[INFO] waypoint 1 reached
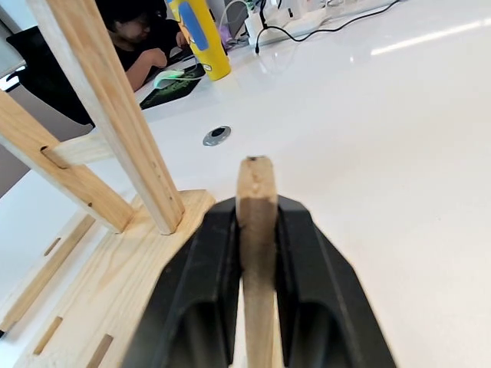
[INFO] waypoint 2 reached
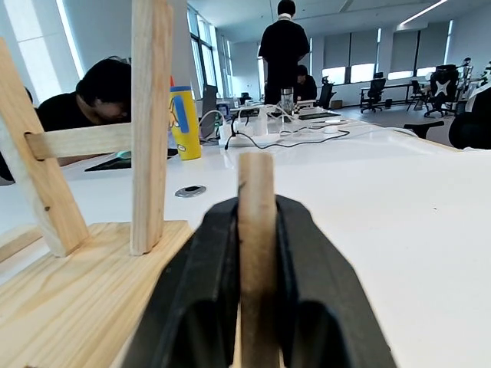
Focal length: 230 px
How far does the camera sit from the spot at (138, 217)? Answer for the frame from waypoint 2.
8.5 in.
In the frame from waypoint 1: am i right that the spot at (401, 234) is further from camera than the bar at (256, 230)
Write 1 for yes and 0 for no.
1
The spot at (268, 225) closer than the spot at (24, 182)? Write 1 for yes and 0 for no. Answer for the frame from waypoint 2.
1
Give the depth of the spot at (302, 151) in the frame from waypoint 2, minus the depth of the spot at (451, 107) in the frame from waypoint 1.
12.5 in.
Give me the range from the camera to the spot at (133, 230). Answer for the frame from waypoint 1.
11.8 in.
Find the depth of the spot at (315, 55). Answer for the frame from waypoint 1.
19.7 in.
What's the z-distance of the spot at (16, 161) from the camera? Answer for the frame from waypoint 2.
8.6 in.
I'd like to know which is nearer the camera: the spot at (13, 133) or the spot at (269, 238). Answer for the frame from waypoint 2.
The spot at (269, 238).
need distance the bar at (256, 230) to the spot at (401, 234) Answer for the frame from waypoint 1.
6.7 in.
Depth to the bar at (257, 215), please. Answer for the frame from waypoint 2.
2.9 in.
